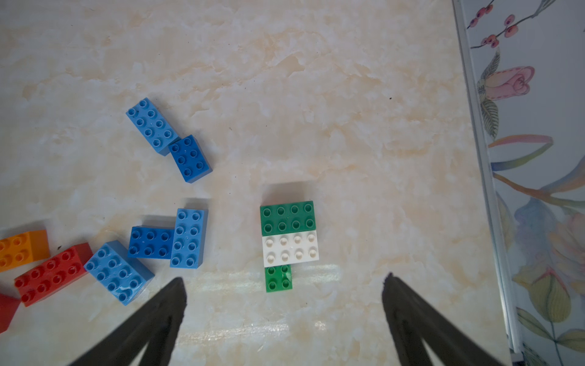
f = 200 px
Prompt: Determine whether the dark blue brick located at [189, 159] must move left or right to become horizontally centred in the image.
(A) right (B) left
Response: (A) right

Prompt: Look at the green lego brick located at [289, 217]: is the dark blue brick located at [189, 159] to its left or its right in the photo?
(A) left (B) right
Response: (A) left

Prompt: Which direction, right or left, would a robot push the white lego brick located at [291, 248] to get it to the dark blue brick located at [189, 159]?
(A) right (B) left
Response: (B) left

Prompt: Direction in the image for moving the white lego brick located at [291, 248] to the dark blue brick located at [189, 159]? Select up or down.
(A) up (B) down
Response: (A) up

Prompt: quick one: in the image, would the dark blue brick located at [189, 159] go down or up to get to the green lego brick located at [289, 217]?
(A) up (B) down
Response: (B) down

